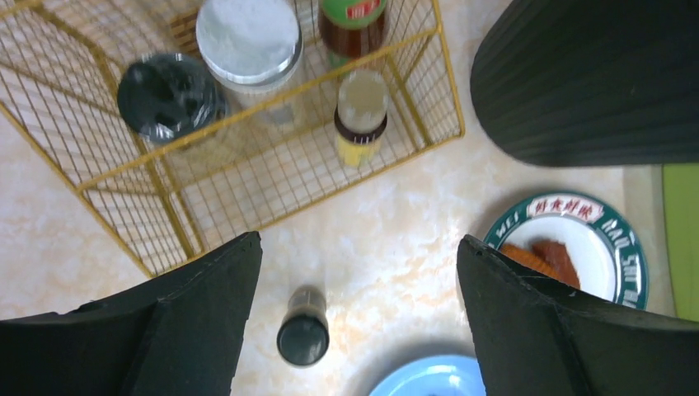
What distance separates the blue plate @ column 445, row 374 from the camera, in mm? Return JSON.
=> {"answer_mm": 383}
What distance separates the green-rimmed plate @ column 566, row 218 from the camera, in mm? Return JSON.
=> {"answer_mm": 394}
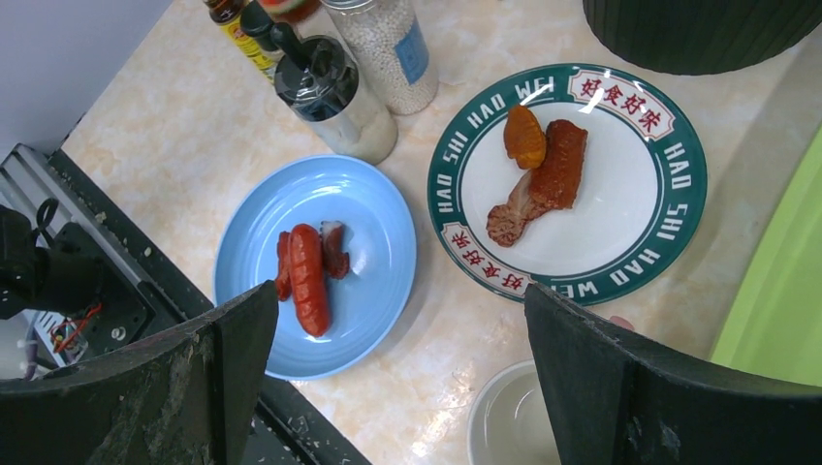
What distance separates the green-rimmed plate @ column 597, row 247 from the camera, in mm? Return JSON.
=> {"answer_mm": 308}
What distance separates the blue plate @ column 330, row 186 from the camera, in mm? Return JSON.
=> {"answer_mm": 396}
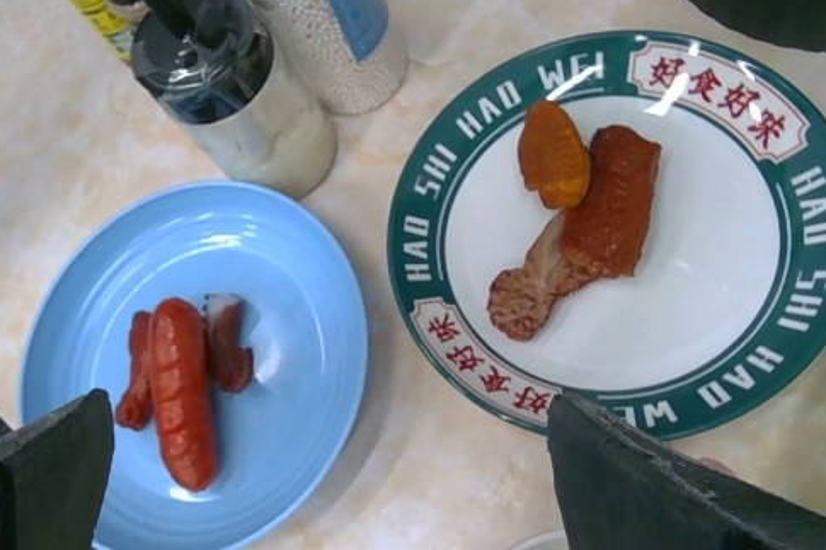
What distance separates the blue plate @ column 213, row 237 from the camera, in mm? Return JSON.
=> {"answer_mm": 410}
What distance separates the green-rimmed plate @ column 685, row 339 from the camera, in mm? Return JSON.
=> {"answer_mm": 317}
